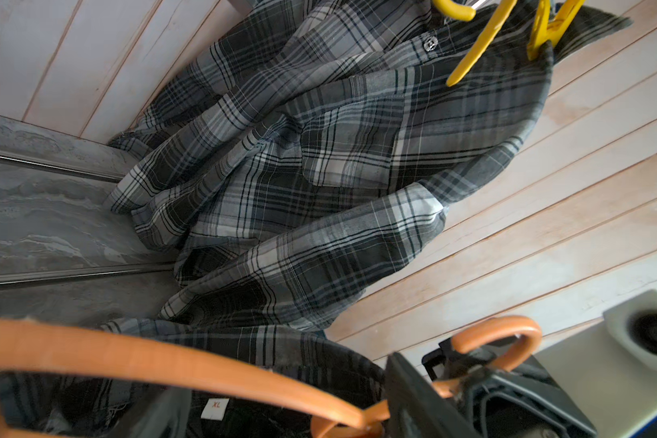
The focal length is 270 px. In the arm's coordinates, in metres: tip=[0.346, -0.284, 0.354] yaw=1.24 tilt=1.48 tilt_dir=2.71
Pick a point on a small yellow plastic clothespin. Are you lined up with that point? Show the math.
Small yellow plastic clothespin: at (548, 31)
Spot straight below the gripper: (285, 367)
Offset right in the image ≈ 0.066 m
Offset up in the image ≈ 0.192 m
Image right, in the arm's axes = (cos(yaw), sin(yaw)) = (cos(1.24), sin(1.24)) = (0.325, 0.946)
Image up, in the arm's axes = (-sin(yaw), cos(yaw)) = (-0.946, 0.325)
Move = offset right · image right + offset up · image up = 0.066 · (0.325, 0.946) + 0.192 · (-0.946, 0.325) = (-0.160, 0.125) m
New position = tip + move = (0.346, -0.284) + (-0.160, 0.125) = (0.186, -0.159) m
Distance to move = √((-0.160)² + 0.125²) = 0.203 m
Lined up (within 0.02 m)? 0.203 ≥ 0.02, so no
